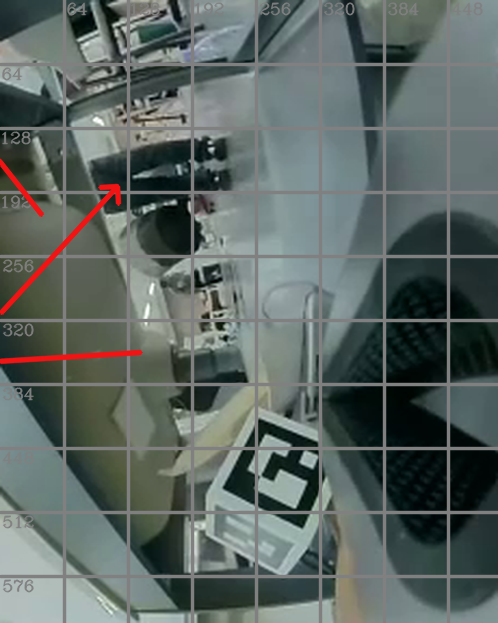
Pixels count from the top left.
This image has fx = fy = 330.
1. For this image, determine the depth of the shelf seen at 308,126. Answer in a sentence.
From where the picture was taken, the shelf seen at 308,126 is about 32cm away.
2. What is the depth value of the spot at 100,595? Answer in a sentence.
From the lens, the spot at 100,595 is about 29cm away.
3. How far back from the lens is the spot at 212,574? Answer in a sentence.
Looking through the camera, the spot at 212,574 is about 41cm away.
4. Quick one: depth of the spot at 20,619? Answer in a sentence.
In camera coordinates, the spot at 20,619 has a depth of 92cm.
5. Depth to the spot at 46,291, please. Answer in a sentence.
The scene depth at the spot at 46,291 is 23cm.
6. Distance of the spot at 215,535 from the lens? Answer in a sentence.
From the viewpoint of this photo, the spot at 215,535 is 19cm away.
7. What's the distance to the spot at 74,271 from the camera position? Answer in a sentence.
The spot at 74,271 sits 27cm from the camera.
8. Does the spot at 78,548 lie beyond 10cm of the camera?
Yes.
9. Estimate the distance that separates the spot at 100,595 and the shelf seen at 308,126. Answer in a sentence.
The vector from the spot at 100,595 to the shelf seen at 308,126 has a length of 59cm.
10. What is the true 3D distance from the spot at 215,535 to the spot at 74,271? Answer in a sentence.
The spot at 215,535 and the spot at 74,271 sit about 25cm from each other.
